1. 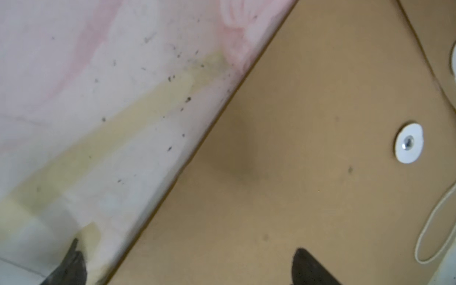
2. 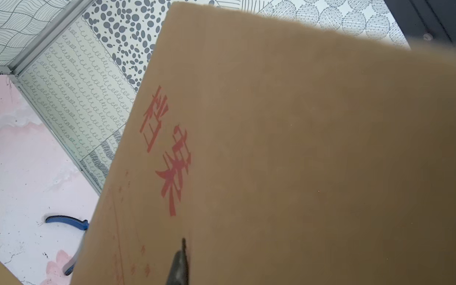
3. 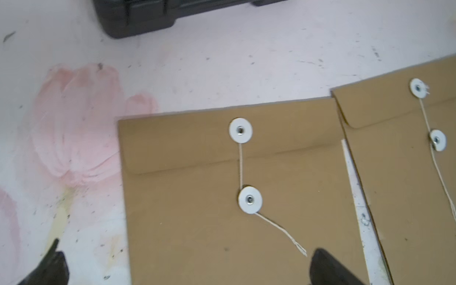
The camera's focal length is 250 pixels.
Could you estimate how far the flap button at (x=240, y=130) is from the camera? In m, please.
Somewhere near 0.260 m.
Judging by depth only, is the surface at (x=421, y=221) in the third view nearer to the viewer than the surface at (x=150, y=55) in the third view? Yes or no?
no
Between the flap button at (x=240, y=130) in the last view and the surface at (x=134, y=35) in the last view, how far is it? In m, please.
About 0.137 m.
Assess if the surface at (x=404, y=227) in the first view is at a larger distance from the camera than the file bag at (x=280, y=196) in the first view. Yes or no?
yes
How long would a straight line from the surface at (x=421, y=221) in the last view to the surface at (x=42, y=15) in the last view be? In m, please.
0.448 m
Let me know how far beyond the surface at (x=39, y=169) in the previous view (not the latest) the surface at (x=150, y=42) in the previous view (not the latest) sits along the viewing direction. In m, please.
by 0.132 m
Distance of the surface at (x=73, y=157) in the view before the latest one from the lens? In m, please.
Roughly 0.770 m.
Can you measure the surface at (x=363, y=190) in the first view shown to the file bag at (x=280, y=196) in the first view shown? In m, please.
0.061 m or so.
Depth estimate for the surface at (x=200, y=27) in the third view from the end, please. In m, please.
It's roughly 0.095 m from the lens.
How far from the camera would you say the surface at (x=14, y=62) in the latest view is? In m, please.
It's about 0.193 m away.
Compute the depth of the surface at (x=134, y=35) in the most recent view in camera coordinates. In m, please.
Estimated at 0.223 m.
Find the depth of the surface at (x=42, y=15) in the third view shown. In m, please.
The depth is 0.203 m.
